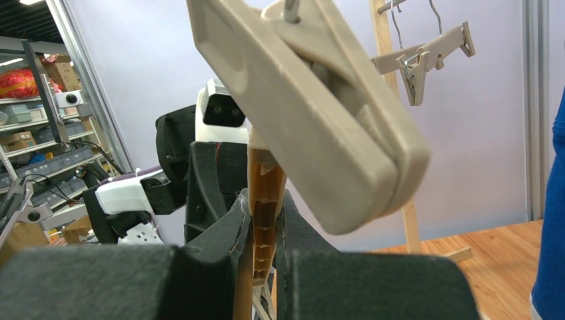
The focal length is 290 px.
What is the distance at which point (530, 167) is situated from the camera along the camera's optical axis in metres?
0.691

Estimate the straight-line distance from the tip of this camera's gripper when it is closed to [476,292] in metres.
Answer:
0.615

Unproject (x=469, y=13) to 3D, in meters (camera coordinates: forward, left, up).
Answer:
(0.614, -0.411, 0.314)

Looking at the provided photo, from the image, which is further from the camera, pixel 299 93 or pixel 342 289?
pixel 299 93

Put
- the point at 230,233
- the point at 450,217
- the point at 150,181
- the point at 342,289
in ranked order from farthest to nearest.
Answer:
the point at 450,217 → the point at 150,181 → the point at 230,233 → the point at 342,289

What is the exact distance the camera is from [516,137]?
0.683 meters

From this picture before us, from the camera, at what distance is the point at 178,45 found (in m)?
0.687

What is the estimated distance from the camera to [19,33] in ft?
13.045

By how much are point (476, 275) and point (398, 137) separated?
70.6cm

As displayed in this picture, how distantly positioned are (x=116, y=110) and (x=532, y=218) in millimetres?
1110

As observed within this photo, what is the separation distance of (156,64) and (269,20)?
725mm

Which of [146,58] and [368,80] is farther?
[146,58]

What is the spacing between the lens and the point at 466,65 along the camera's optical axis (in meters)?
0.646

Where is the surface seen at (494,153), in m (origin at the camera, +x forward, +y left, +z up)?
(0.697, -0.528, 0.013)

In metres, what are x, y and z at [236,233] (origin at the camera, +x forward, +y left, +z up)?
(0.088, 0.013, -0.023)

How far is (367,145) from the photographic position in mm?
60

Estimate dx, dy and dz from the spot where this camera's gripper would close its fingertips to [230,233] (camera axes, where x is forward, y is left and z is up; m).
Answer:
(-0.062, 0.009, -0.003)

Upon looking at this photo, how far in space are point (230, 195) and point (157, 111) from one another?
1.856ft

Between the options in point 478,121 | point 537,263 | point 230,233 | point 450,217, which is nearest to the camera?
point 230,233

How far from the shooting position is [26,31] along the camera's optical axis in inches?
155.86

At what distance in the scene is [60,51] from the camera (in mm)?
4243

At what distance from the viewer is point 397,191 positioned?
0.200ft

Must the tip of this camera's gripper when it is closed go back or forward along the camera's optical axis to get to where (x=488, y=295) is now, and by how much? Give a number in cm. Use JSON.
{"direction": "forward", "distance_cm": 39.3}

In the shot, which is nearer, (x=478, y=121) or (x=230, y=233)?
(x=230, y=233)

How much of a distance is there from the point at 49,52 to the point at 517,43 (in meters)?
5.379

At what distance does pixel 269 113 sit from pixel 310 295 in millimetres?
53

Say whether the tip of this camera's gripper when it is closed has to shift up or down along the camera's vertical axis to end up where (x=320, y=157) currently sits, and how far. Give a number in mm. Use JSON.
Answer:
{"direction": "up", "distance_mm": 20}
